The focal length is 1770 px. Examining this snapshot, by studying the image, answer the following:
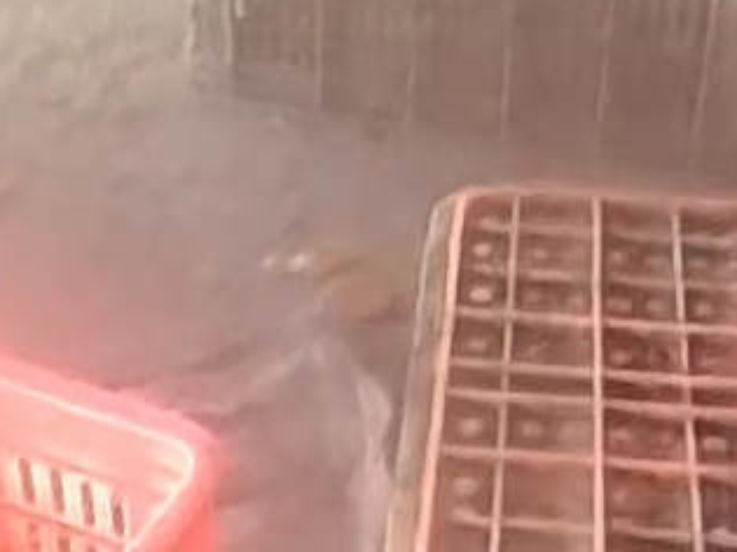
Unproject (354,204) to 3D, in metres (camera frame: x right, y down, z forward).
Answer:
(-0.011, -0.058, 1.448)

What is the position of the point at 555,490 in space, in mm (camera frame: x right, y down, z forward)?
(79, 90, 743)

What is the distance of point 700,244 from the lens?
89.4 centimetres

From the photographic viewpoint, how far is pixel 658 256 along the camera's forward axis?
887 mm

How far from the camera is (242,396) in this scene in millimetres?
1222

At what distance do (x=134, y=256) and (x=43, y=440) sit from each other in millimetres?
582

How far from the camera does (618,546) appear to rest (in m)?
0.720

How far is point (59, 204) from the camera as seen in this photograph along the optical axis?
1374 mm

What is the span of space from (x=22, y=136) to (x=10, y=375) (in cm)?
66.2

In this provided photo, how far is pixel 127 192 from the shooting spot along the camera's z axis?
1381mm

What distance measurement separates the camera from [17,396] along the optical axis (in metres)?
0.802

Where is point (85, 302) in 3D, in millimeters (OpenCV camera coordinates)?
(-222, 21, 1418)

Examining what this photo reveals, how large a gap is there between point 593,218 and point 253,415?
0.391 metres

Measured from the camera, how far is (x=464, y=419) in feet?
2.533

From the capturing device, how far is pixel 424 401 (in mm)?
775
